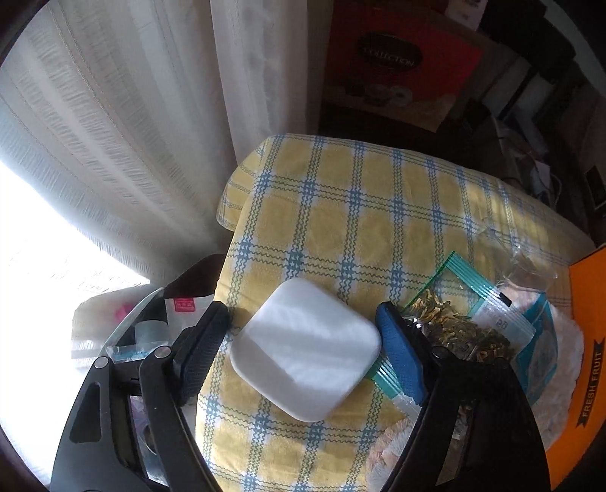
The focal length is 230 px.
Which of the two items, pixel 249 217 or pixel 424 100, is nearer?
pixel 249 217

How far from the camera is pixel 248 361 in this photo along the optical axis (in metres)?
0.099

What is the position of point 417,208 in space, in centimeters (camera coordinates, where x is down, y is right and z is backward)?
(-2.3, 7.6, -13.9)

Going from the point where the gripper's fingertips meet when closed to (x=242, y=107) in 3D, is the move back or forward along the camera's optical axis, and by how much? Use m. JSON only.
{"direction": "forward", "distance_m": 0.026}

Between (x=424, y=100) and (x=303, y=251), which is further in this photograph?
(x=424, y=100)

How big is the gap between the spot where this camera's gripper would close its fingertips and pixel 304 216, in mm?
51

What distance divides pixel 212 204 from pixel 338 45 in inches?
13.02

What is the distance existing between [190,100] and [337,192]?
0.480 ft

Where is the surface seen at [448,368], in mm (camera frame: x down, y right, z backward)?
(43, 51, -61)

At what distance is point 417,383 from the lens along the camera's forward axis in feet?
0.203

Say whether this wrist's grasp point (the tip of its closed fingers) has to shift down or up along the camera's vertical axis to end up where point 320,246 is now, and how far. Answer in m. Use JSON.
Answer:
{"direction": "up", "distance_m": 0.033}

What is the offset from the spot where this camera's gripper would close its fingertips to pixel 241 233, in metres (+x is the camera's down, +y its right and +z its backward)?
(-0.041, -0.034, -0.001)

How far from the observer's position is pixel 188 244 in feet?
0.980

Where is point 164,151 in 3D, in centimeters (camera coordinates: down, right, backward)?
(-7.7, -11.3, -15.9)

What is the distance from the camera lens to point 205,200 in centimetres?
26.0

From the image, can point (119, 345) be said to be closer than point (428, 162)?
No

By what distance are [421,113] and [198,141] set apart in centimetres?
43.1

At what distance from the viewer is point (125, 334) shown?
9.26 inches

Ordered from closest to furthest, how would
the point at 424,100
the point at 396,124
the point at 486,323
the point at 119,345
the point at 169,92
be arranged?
1. the point at 486,323
2. the point at 169,92
3. the point at 119,345
4. the point at 424,100
5. the point at 396,124

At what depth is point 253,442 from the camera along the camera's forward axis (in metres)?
0.089

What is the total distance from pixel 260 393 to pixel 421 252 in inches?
4.68

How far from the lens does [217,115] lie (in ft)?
0.657

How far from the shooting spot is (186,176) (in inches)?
8.12

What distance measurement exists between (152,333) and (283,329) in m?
0.248

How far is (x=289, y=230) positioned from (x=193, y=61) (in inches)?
6.26

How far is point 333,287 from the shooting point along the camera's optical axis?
0.397ft

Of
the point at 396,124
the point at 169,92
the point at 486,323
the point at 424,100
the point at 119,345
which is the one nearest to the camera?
the point at 486,323
